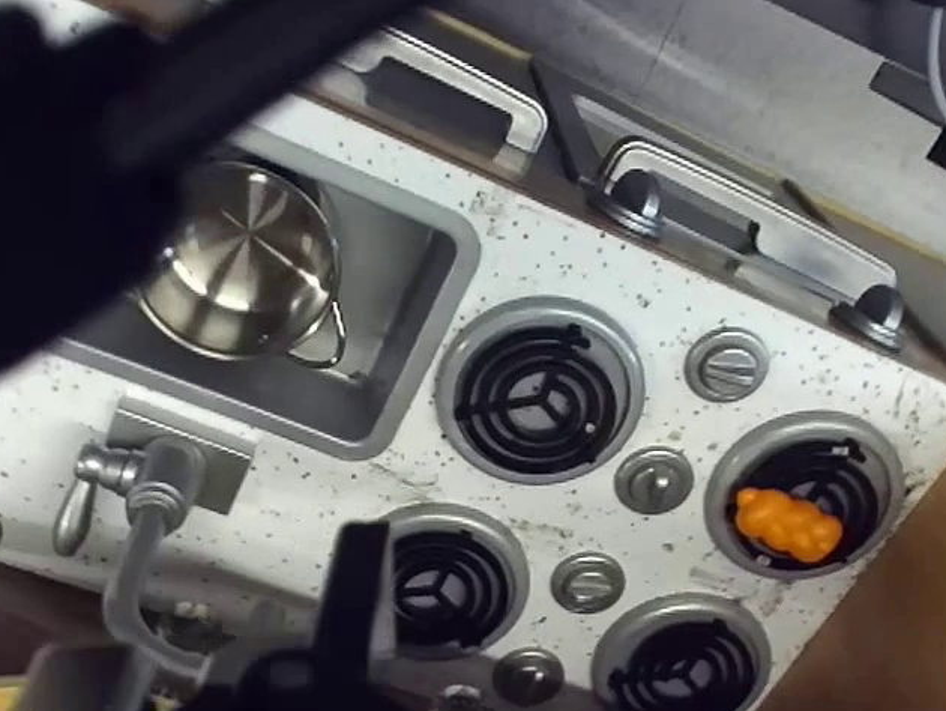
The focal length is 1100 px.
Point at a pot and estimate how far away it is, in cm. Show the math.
Pixel: (241, 290)
Opposite edges: (237, 359), (253, 162)
Apparent size = sqrt((253 - 237)^2 + (359 - 162)^2) = 198 px
Actual size: about 12.3 cm
Depth = focal length * actual size / apparent size = 1100 * 12.3 / 198 = 68.3 cm
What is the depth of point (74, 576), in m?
0.776
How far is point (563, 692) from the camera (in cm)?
84.4
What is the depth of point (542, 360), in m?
0.701
